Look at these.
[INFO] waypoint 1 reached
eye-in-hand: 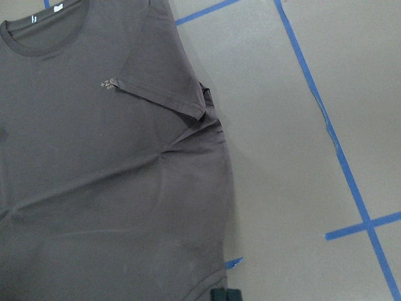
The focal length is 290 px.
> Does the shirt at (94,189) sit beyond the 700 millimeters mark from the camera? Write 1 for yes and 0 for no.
0
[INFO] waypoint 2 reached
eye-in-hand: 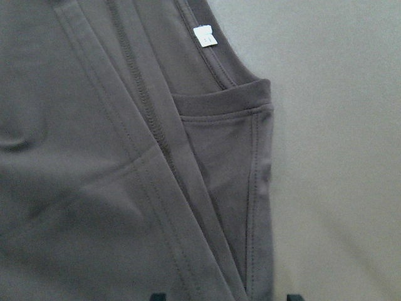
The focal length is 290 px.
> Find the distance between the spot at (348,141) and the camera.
184 millimeters
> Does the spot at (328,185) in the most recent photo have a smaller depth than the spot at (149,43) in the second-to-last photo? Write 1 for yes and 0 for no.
1
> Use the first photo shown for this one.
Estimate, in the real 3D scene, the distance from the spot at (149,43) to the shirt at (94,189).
263 millimeters
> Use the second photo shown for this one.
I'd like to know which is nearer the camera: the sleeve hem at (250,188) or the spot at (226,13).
the sleeve hem at (250,188)
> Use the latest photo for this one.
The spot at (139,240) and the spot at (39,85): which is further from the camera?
the spot at (39,85)
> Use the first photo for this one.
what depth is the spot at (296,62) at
449 millimeters
